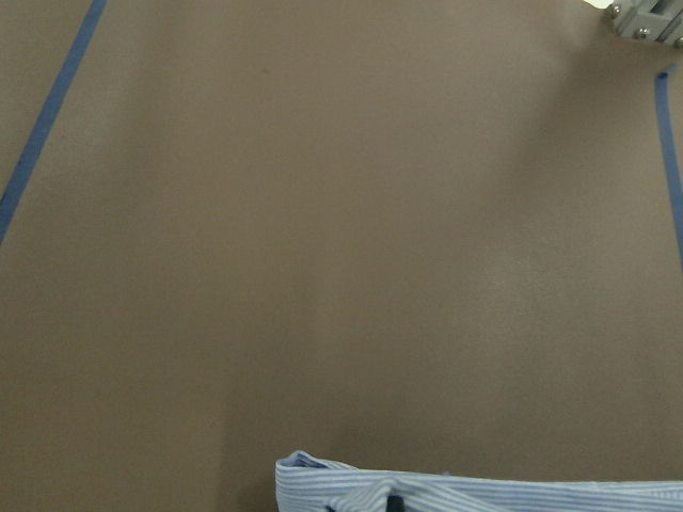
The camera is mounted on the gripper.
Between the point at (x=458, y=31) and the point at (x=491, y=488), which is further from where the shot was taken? The point at (x=458, y=31) lies farther out.
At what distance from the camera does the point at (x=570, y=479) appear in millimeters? About 228 millimeters.
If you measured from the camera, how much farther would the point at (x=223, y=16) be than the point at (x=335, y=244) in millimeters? About 56 millimeters.
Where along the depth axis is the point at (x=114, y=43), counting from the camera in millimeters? That's 302 millimeters.
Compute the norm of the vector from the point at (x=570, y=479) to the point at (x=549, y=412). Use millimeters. Close to 30 millimeters.
